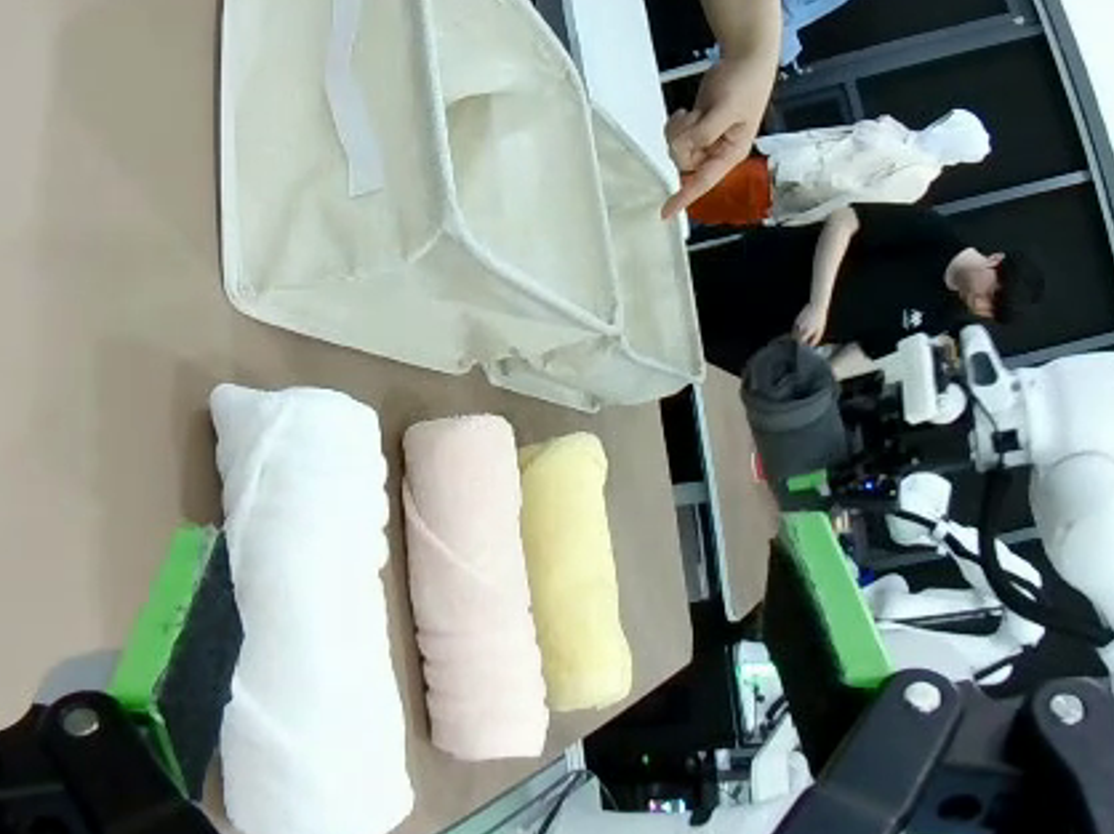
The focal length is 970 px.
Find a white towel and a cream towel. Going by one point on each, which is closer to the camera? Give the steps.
White towel: at (307, 611), depth ≈ 38.8 cm
Cream towel: at (470, 584), depth ≈ 55.2 cm
Comparison: 38.8 < 55.2
Answer: white towel
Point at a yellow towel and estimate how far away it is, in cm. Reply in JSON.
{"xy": [571, 566], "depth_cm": 69.5}
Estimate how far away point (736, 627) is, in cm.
195.2
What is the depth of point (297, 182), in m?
0.493
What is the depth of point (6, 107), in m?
0.369
